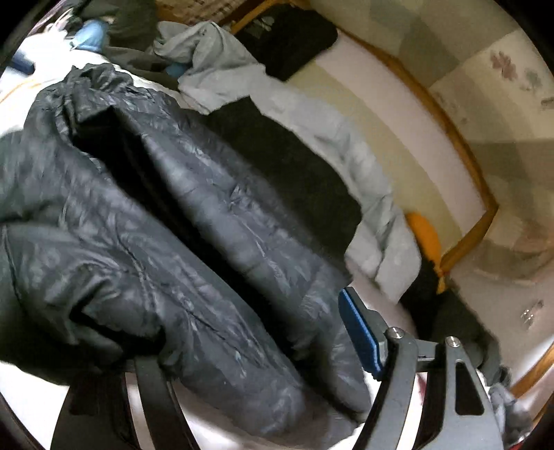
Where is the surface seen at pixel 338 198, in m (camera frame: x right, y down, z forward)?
(0.166, -0.093, 0.557)

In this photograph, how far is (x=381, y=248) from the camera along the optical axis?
678 millimetres

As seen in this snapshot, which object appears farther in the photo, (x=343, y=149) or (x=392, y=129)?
(x=392, y=129)

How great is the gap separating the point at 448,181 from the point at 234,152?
48.83 inches

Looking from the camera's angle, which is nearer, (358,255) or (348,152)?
(358,255)

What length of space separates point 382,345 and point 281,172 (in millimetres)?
502

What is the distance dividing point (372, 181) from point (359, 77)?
703 mm

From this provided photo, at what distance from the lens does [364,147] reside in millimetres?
686

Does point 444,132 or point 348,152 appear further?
point 444,132

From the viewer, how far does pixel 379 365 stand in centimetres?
6.2

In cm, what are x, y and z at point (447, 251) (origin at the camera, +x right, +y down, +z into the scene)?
(111.6, 12.3, 106.0)

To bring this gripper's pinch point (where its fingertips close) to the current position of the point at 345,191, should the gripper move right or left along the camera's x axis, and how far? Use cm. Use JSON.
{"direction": "right", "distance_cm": 18.9}

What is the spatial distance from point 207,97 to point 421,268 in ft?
3.491

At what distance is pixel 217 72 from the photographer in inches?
24.29

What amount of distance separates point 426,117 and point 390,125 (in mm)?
252

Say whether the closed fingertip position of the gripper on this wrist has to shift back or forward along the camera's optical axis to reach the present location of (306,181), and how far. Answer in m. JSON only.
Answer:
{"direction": "forward", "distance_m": 0.412}

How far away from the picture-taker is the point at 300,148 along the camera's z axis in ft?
1.815

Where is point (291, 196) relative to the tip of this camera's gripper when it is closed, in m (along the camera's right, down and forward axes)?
(0.034, -0.126, 0.382)

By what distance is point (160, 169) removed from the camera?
15.4cm

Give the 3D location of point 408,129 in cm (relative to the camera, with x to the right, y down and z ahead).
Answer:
(73.3, -58.0, 91.9)

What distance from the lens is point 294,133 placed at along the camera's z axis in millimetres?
558

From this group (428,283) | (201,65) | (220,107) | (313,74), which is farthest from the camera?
(313,74)

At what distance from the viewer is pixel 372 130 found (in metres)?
0.980

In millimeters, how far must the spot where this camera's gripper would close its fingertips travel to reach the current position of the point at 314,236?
343

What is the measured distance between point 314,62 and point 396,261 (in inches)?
44.28

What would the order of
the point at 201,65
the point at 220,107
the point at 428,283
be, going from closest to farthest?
the point at 220,107
the point at 201,65
the point at 428,283

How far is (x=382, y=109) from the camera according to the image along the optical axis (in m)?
0.921
